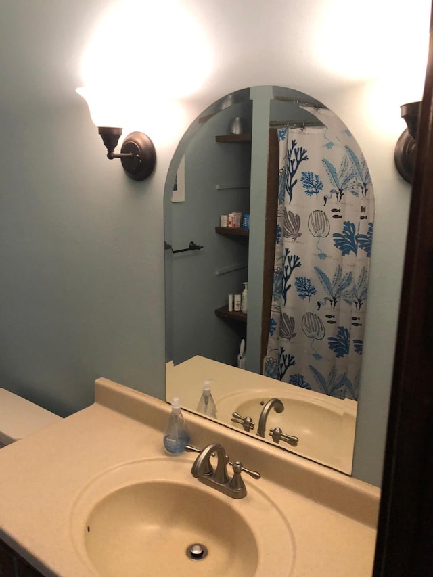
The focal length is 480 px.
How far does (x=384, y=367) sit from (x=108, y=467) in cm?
77

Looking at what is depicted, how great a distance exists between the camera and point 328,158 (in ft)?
3.55

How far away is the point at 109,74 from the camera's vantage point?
134 centimetres

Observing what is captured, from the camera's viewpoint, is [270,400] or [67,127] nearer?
[270,400]

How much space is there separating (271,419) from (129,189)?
77 cm

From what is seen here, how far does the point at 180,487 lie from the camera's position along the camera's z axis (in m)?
1.23

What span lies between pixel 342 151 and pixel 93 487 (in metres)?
1.02

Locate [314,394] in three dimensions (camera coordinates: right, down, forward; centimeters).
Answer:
(25, 27, 121)

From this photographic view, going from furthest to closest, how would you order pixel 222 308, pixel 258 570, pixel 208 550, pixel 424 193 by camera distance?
pixel 222 308, pixel 208 550, pixel 258 570, pixel 424 193

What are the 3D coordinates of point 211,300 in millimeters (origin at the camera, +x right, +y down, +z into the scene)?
(-15, 36, 1410)

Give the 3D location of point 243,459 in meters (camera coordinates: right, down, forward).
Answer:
(0.07, 0.46, 1.27)

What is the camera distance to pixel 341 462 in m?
1.15

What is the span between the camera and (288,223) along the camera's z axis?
1191 mm

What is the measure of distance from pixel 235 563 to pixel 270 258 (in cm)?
73

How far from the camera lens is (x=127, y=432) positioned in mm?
1447

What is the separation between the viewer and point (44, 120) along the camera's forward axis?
1.57 meters

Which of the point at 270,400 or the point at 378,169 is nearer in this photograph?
the point at 378,169

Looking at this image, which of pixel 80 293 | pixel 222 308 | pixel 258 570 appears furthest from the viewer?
pixel 80 293

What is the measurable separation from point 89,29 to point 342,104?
814mm

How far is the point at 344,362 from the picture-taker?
114cm

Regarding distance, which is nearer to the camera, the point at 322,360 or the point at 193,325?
the point at 322,360

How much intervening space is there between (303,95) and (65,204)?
89 centimetres

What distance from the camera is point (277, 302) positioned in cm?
126
